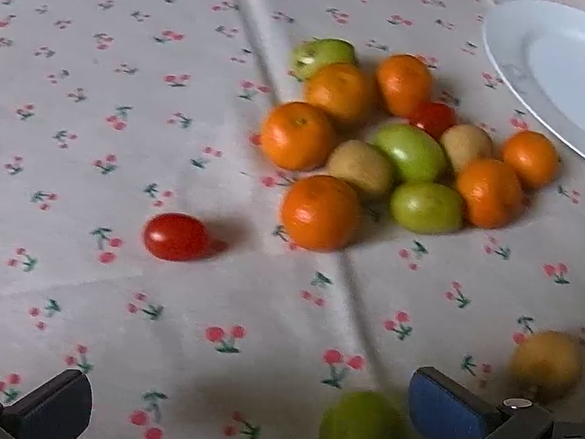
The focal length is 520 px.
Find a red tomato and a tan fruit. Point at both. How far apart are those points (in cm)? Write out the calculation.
Red tomato: pixel (175, 238), depth ≈ 20.0 cm
Tan fruit: pixel (355, 163), depth ≈ 21.4 cm
Difference across the image ≈ 8.0 cm
Depth difference = 21.4 - 20.0 = 1.4 cm
Total distance = sqrt(difference across the image^2 + depth difference^2) = sqrt(8.0^2 + 1.4^2) = 8.1 cm
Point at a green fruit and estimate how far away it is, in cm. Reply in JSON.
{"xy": [363, 435], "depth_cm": 15.6}
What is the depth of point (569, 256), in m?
0.213
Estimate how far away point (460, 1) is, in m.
0.340
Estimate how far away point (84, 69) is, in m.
0.280
